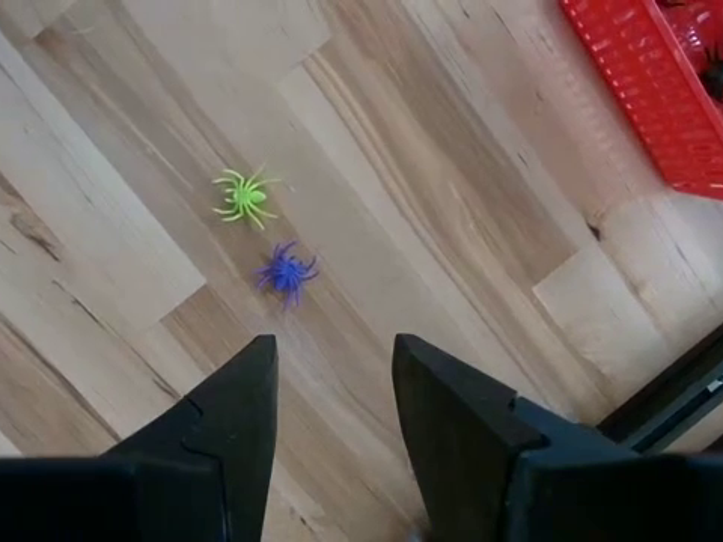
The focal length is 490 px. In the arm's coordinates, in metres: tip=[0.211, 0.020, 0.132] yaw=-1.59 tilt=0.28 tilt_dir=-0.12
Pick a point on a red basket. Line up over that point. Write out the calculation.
Red basket: pixel (646, 39)
Going straight down, the gripper lands at: (308, 283)
Error right in the picture ≈ 0.148 m
Error up in the picture ≈ 0.112 m
Picture right, in the arm's axes = (cos(yaw), sin(yaw)) = (cos(-1.59), sin(-1.59)) = (-0.019, -1.000)
Picture up, in the arm's axes = (-sin(yaw), cos(yaw)) = (1.000, -0.019)
Move = error right × picture right + error up × picture up = 0.148 × (-0.019, -1.000) + 0.112 × (1.000, -0.019) = (0.109, -0.150) m
Goal = tip + move = (0.211, 0.020) + (0.109, -0.150) = (0.320, -0.130) m
Distance to move = √(0.109² + (-0.150)²) = 0.185 m
Lined up before moving (within 0.02 m)? 0.185 ≥ 0.02, so no
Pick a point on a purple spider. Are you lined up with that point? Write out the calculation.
Purple spider: pixel (289, 271)
Going straight down, the gripper lands at: (308, 283)
Error right in the picture ≈ -0.009 m
Error up in the picture ≈ 0.006 m
Picture right, in the arm's axes = (cos(yaw), sin(yaw)) = (cos(-1.59), sin(-1.59)) = (-0.019, -1.000)
Picture up, in the arm's axes = (-sin(yaw), cos(yaw)) = (1.000, -0.019)
Move = error right × picture right + error up × picture up = -0.009 × (-0.019, -1.000) + 0.006 × (1.000, -0.019) = (0.006, 0.009) m
Goal = tip + move = (0.211, 0.020) + (0.006, 0.009) = (0.217, 0.029) m
Distance to move = √(0.006² + 0.009²) = 0.011 m
Lined up (within 0.02 m)? 0.011 < 0.02, so yes
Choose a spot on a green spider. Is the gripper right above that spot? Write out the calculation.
Green spider: pixel (246, 194)
Going straight down, the gripper lands at: (308, 283)
Error right in the picture ≈ -0.032 m
Error up in the picture ≈ 0.045 m
Picture right, in the arm's axes = (cos(yaw), sin(yaw)) = (cos(-1.59), sin(-1.59)) = (-0.019, -1.000)
Picture up, in the arm's axes = (-sin(yaw), cos(yaw)) = (1.000, -0.019)
Move = error right × picture right + error up × picture up = -0.032 × (-0.019, -1.000) + 0.045 × (1.000, -0.019) = (0.046, 0.031) m
Goal = tip + move = (0.211, 0.020) + (0.046, 0.031) = (0.257, 0.051) m
Distance to move = √(0.046² + 0.031²) = 0.055 m
Lined up (within 0.02 m)? 0.055 ≥ 0.02, so no
